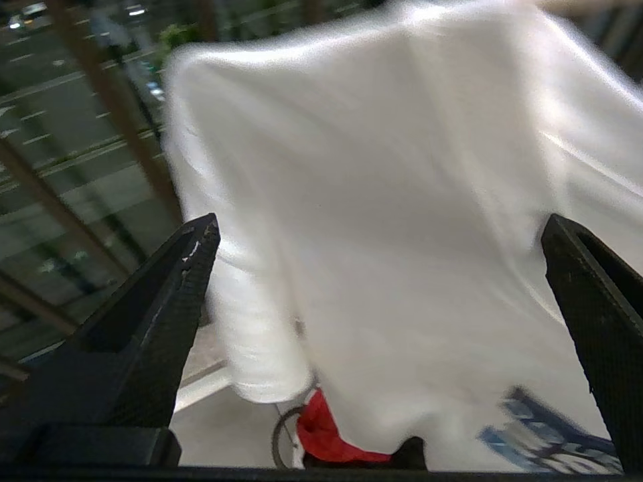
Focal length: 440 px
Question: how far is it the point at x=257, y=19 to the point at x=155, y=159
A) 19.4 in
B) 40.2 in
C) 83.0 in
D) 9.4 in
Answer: D

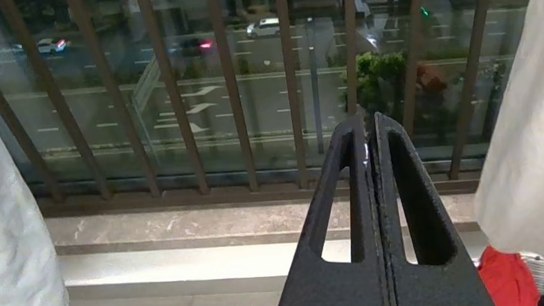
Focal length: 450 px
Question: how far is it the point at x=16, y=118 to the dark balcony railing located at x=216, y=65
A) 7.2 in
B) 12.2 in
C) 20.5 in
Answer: C

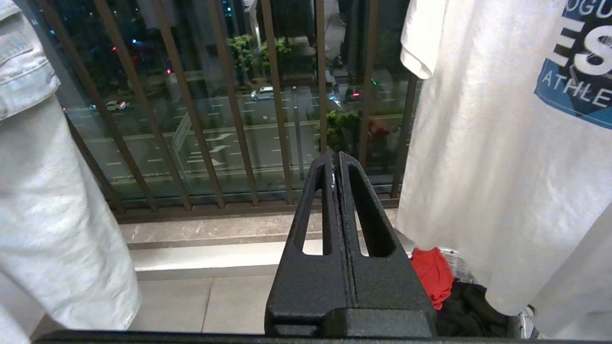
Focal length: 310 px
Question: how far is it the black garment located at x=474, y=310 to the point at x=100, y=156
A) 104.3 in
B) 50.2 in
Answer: B

